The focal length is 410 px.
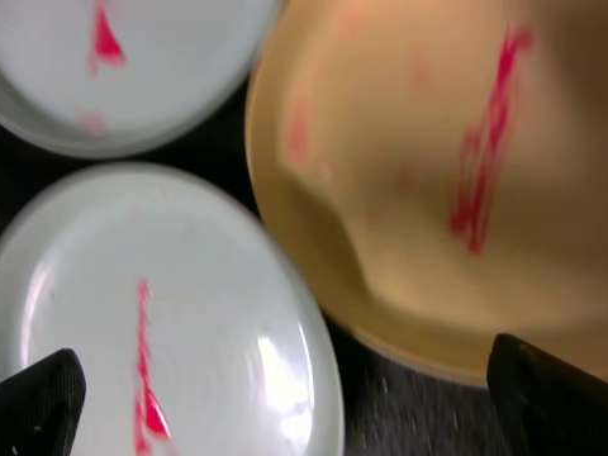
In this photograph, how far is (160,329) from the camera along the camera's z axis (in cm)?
18.6

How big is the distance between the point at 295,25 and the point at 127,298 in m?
0.14

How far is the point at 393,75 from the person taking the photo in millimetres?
171

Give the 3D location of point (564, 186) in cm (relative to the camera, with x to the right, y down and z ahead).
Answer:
(9.3, -1.5, 15.4)

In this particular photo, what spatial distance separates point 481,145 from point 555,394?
4.23 inches

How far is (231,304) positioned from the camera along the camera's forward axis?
0.572 feet

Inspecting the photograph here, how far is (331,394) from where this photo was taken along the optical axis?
15.1 centimetres

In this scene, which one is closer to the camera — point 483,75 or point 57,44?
point 483,75

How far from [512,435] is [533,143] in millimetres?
108

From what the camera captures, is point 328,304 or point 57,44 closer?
point 328,304

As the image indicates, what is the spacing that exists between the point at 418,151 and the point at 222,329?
4.37 inches

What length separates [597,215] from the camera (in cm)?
15.1

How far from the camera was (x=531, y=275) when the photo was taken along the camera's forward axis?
0.16 m

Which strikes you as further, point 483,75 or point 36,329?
point 36,329

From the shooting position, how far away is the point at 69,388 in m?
0.09

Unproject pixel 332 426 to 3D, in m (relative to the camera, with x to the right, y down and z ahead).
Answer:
(0.010, 0.074, 0.154)

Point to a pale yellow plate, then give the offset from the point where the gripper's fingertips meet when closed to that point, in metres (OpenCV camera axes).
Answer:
(468, 190), offset (0.070, -0.049, 0.068)

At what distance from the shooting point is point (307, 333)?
15.5cm
